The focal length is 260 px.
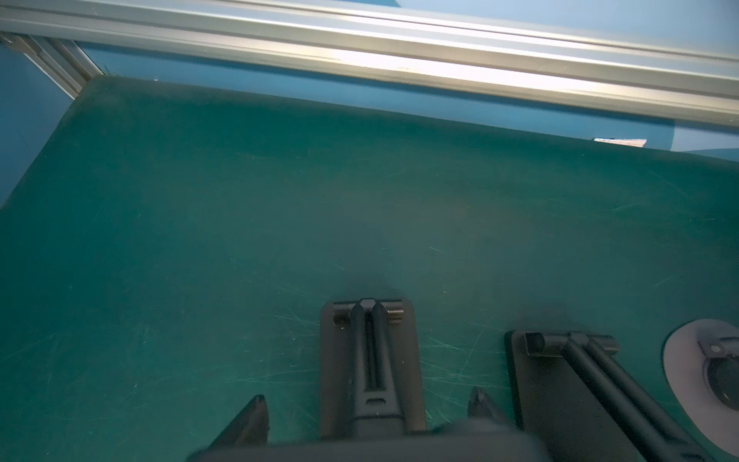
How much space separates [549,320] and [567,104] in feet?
0.490

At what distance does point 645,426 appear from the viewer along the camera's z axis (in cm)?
12.1

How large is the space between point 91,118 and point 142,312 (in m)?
0.212

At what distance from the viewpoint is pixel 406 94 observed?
0.258 meters

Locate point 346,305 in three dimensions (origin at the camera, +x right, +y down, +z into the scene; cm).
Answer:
(-1.2, 3.2, 17.8)

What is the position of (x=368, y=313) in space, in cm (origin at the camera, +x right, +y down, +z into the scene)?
(0.3, 3.6, 17.2)

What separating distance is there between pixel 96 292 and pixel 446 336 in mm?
273

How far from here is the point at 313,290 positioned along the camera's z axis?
0.204 metres

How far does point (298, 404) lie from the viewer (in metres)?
0.177

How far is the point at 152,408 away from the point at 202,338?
4.9 centimetres

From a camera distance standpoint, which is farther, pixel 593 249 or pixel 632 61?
pixel 593 249

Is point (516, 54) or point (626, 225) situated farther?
point (626, 225)

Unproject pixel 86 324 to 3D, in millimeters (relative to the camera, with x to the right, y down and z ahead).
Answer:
(-209, 47, 194)

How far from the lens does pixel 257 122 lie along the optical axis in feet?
0.860

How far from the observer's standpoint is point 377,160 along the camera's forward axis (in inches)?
9.73

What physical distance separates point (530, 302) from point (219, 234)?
259 mm

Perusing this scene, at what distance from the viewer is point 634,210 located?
23.2cm

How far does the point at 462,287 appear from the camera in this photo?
206 mm

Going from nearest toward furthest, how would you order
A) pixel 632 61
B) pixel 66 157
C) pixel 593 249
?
pixel 632 61 < pixel 593 249 < pixel 66 157

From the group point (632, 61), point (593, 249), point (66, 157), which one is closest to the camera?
point (632, 61)

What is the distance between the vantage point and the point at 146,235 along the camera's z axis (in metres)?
0.219

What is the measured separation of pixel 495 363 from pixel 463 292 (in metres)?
0.052

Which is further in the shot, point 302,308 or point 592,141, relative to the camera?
point 592,141
